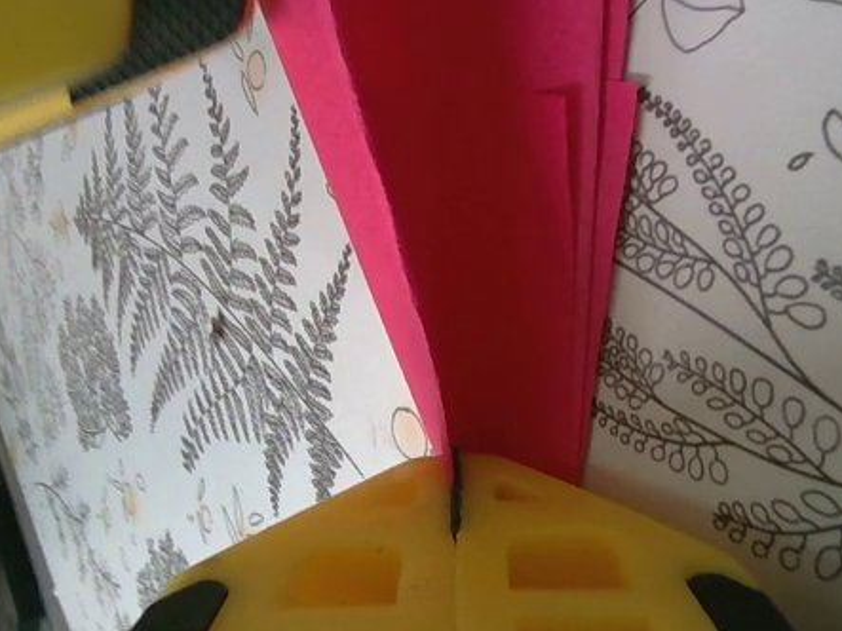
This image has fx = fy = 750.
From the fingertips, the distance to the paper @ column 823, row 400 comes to 47 mm.
